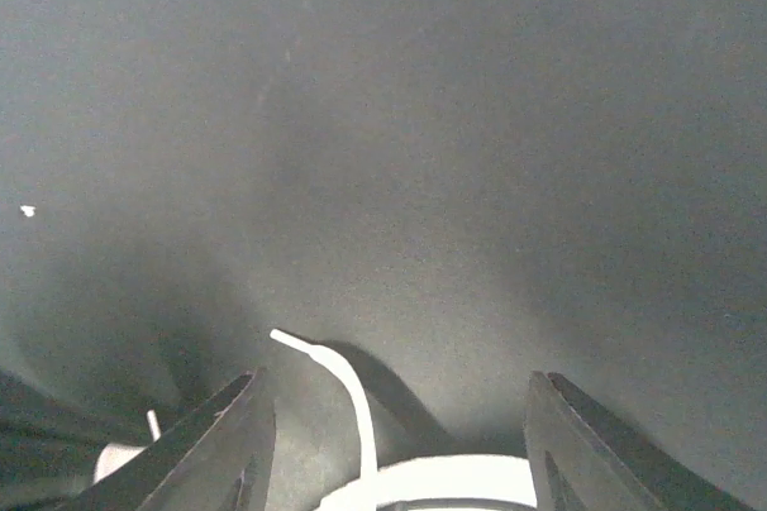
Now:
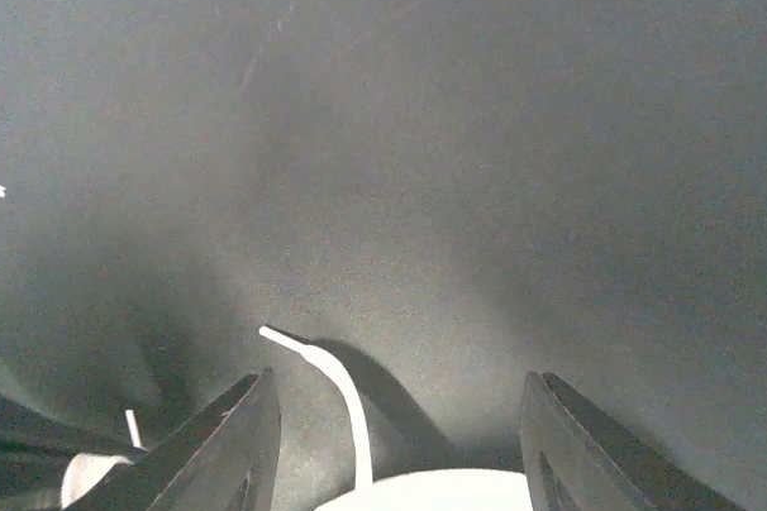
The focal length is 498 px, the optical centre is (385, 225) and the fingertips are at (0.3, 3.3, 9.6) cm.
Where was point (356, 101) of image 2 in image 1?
[361, 122]
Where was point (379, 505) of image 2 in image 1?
[383, 490]
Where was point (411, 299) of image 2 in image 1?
[412, 301]
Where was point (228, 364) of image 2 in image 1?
[242, 365]
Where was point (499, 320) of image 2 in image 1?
[498, 319]
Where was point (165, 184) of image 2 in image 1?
[180, 200]
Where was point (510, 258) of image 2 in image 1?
[508, 261]
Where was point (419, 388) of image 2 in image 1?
[419, 383]
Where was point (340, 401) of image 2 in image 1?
[346, 398]
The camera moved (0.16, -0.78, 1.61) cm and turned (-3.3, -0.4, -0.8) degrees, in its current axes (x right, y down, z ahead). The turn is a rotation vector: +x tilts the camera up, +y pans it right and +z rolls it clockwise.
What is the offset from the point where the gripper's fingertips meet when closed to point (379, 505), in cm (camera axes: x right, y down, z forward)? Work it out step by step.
Match in image 1: (383, 490)
Lens distortion: small
Corrected for the turn = (383, 490) rotated by (3.3, 0.4, 0.8) degrees = (383, 454)
Shift in y = 454 - 505 = -51 px
Pixels from centre = 454 - 225 = 229 px
Depth = (focal length * move down - pixels from centre * move ahead) / shift = (498 * (-0.78) - 229 * 1.61) / (-51) = (-388.44 - 368.69) / (-51) = -757.13 / (-51) = 14.8 cm
Right of the camera = (x - centre x) * depth / focal length = (379 - 385) * 14.8 / 498 = -0.2 cm
Down from the camera = (y - centre y) * depth / focal length = (505 - 225) * 14.8 / 498 = 8.3 cm
From the fingertips = (right, down, depth) - fingertips = (-0.2, 8.3, 14.8) - (0.3, 3.3, 9.6) = (-0.5, 5.0, 5.2) cm
Would the fingertips close on that exact spot? no
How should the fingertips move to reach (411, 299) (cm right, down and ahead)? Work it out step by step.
Match in image 1: (412, 301)
Lens distortion: small
Corrected for the turn = (412, 301) rotated by (3.3, 0.4, 0.8) degrees = (414, 272)
Shift in y = 272 - 299 = -27 px
Pixels from centre = 272 - 225 = 47 px
Depth = (focal length * move down - pixels from centre * move ahead) / shift = (498 * (-0.78) - 47 * 1.61) / (-27) = (-388.44 - 75.67) / (-27) = -464.11 / (-27) = 17.2 cm
Right of the camera = (x - centre x) * depth / focal length = (411 - 385) * 17.2 / 498 = 0.9 cm
Down from the camera = (y - centre y) * depth / focal length = (299 - 225) * 17.2 / 498 = 2.6 cm
From the fingertips = (right, down, depth) - fingertips = (0.9, 2.6, 17.2) - (0.3, 3.3, 9.6) = (0.6, -0.7, 7.6) cm
Would the fingertips close on that exact spot? no
